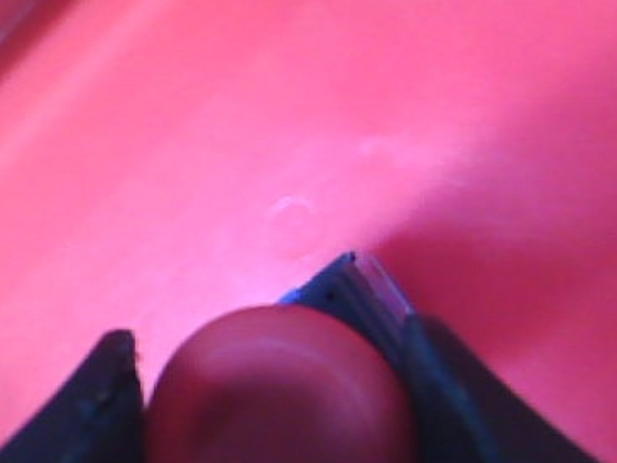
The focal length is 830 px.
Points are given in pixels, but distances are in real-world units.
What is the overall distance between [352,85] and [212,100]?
39 mm

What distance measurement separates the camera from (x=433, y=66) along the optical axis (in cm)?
20.5

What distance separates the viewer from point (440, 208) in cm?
20.2

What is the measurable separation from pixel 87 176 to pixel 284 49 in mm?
66

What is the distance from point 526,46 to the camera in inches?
7.82

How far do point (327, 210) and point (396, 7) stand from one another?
54mm

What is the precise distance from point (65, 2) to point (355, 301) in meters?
0.135

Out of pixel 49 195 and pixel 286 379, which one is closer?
pixel 286 379

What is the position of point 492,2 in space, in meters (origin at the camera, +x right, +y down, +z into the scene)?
(0.045, -0.056, 0.202)

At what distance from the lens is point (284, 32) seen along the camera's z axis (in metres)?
0.217

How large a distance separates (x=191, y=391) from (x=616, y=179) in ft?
0.410

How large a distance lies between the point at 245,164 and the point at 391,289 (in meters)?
0.053

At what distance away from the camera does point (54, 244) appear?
0.232 m

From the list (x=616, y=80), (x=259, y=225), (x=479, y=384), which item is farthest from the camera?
(x=259, y=225)

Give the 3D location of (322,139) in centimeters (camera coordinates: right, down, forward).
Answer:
(0.3, -2.4, 21.2)

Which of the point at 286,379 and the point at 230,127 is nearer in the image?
the point at 286,379

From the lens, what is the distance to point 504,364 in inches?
7.68

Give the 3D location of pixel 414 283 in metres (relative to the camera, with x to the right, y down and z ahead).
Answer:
(0.025, 0.012, 0.202)

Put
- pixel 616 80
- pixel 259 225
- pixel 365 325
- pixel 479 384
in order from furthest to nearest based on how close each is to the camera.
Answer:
1. pixel 259 225
2. pixel 616 80
3. pixel 365 325
4. pixel 479 384

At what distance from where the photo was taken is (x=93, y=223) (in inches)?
9.03

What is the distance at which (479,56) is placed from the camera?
0.202 metres

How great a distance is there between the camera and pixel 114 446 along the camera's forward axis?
90mm
